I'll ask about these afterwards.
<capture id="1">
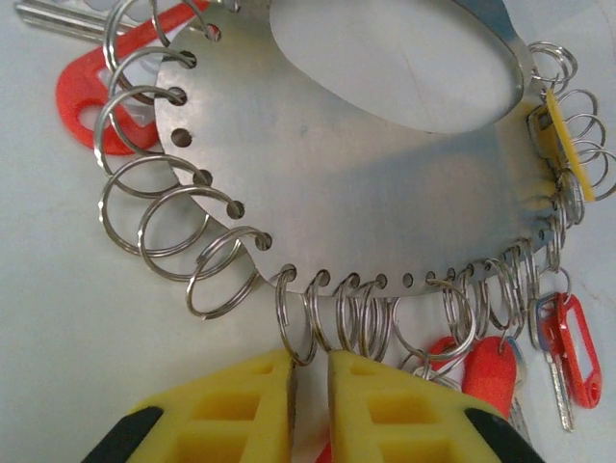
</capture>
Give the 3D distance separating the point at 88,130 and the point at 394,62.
Estimated: 97 mm.

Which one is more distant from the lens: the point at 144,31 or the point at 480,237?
The point at 480,237, by depth.

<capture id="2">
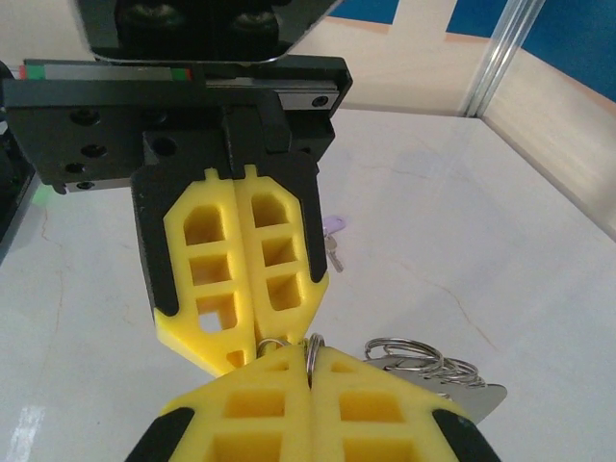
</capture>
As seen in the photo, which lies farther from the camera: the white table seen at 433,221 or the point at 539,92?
The point at 539,92 is farther.

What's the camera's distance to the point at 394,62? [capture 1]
Somewhere near 128 mm.

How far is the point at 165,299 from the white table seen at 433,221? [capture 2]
My estimate is 422 mm.

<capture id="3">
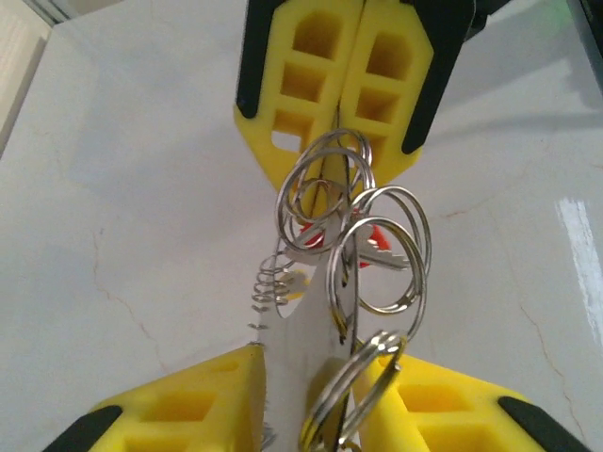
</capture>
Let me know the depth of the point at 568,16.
I'd say 318 mm.

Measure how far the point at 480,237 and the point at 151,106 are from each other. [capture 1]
Roughly 110 mm in a straight line.

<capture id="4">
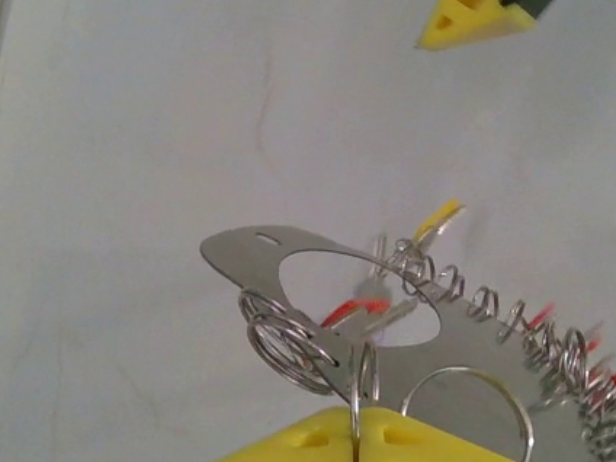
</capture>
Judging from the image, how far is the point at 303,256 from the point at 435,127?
About 123 mm.

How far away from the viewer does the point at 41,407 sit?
Looks like 501 mm.

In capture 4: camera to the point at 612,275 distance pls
Close to 302 mm.

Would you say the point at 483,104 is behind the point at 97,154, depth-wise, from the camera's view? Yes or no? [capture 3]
No.

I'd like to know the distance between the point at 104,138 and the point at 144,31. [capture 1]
Close to 28 mm.

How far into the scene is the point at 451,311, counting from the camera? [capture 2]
It's 367 mm away.

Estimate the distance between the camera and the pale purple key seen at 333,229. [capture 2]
The depth is 424 mm.

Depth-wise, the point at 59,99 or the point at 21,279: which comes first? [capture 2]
The point at 59,99 is the nearer one.

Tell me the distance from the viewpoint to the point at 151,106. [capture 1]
Approximately 86 mm.

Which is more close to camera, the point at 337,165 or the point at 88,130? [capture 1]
Going with the point at 88,130.

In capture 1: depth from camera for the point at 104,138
Its depth is about 81 mm.

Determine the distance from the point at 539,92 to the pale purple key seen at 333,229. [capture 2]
Somewhere around 503 mm.

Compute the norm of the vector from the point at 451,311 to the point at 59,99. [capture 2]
It comes to 359 mm.

